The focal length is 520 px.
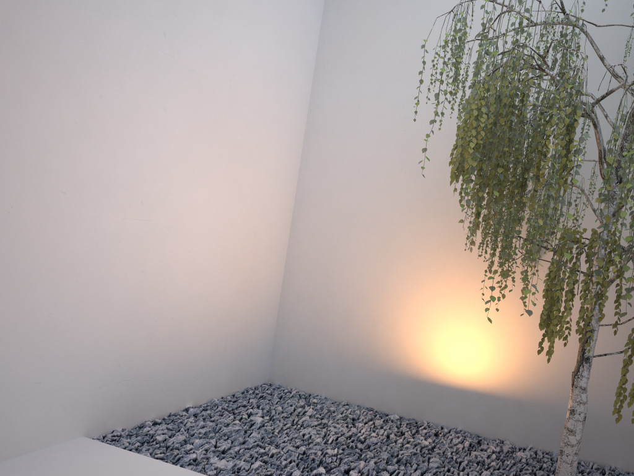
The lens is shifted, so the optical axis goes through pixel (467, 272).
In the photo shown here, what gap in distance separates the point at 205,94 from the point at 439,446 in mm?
2556

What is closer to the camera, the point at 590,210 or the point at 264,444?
the point at 264,444

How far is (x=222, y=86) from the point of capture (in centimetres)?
313

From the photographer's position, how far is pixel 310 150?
3973mm

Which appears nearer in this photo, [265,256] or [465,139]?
[465,139]

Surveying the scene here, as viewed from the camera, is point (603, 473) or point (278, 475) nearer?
point (278, 475)

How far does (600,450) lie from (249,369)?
101 inches

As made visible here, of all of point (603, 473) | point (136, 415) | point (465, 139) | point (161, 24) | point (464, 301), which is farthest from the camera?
point (464, 301)

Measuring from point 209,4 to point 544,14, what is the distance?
206 centimetres

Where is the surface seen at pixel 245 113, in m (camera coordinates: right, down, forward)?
(-1.43, -1.03, 3.35)

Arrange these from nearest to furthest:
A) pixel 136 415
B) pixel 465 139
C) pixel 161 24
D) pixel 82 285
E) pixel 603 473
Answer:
1. pixel 465 139
2. pixel 82 285
3. pixel 161 24
4. pixel 136 415
5. pixel 603 473

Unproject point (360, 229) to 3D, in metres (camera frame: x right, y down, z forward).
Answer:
(-0.77, -0.32, 3.86)

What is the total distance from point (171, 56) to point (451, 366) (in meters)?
2.51

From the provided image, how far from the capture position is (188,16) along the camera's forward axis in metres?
2.82

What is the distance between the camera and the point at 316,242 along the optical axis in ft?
13.0

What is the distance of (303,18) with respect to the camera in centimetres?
375

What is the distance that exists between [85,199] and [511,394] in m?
2.66

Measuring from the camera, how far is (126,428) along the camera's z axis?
289 cm

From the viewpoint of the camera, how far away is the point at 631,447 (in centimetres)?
333

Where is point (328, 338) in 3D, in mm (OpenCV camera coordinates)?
(-1010, 489, 3929)

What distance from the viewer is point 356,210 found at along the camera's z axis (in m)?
3.87

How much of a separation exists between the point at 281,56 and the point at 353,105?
1.91 feet

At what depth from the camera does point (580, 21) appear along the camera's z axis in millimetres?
3422
